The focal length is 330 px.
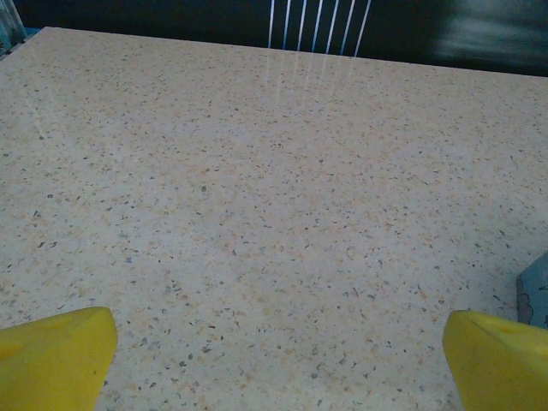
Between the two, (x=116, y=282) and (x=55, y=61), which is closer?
(x=116, y=282)

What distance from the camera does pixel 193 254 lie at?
0.198m

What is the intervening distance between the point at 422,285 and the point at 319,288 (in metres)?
0.063

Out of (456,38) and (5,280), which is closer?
(5,280)

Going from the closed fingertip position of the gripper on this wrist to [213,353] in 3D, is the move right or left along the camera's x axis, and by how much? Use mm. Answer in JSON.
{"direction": "left", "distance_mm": 31}

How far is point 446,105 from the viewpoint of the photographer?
0.352 m

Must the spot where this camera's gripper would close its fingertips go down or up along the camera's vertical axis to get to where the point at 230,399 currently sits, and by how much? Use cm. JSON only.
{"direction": "down", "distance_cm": 5.3}

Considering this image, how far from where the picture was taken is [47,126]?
0.878 ft

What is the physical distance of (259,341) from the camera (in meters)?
0.167

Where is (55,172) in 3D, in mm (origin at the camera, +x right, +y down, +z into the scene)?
(-155, -23, 233)

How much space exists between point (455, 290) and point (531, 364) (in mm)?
148

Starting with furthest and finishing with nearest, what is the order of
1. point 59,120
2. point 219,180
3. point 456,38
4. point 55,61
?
point 456,38 > point 55,61 > point 59,120 > point 219,180

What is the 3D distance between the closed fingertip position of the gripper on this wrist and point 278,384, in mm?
78

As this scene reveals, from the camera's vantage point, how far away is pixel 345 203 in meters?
0.238

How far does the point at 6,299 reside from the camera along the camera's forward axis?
169mm

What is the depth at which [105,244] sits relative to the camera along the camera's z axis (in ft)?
0.645

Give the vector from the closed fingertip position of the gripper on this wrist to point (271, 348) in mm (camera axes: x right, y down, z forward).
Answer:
(-2, 37, 71)

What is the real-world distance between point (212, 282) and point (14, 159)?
17.9cm

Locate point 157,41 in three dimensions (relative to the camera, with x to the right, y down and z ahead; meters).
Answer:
(-0.138, -0.195, 0.395)

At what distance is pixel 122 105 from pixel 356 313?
26.1 cm

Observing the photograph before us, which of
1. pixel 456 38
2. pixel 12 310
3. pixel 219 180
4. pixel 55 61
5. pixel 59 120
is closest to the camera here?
pixel 12 310

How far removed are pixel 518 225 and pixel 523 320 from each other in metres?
0.083

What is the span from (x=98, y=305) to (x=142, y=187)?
8.7 cm

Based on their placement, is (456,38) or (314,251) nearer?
(314,251)

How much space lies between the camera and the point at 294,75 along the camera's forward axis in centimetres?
36.6

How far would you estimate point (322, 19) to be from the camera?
0.404 metres

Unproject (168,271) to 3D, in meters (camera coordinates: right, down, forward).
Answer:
(-0.060, 0.037, 0.189)
